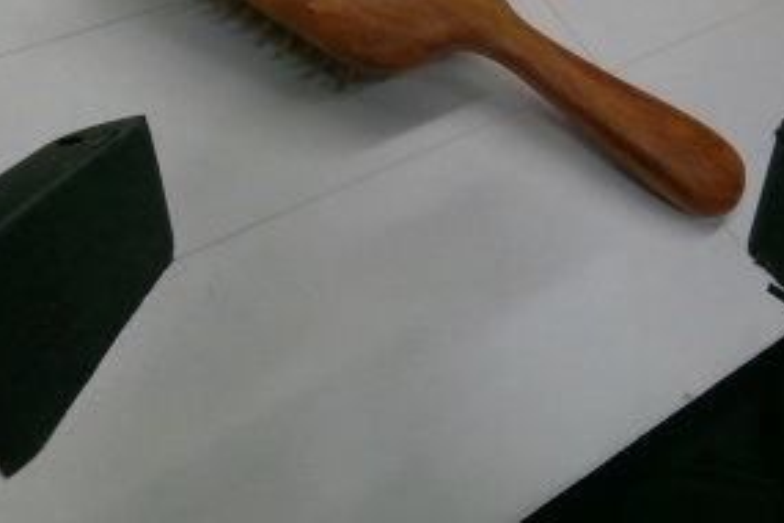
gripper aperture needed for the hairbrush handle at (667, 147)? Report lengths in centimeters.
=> 2.1 centimeters
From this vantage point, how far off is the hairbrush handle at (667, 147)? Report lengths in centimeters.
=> 19.3 centimeters
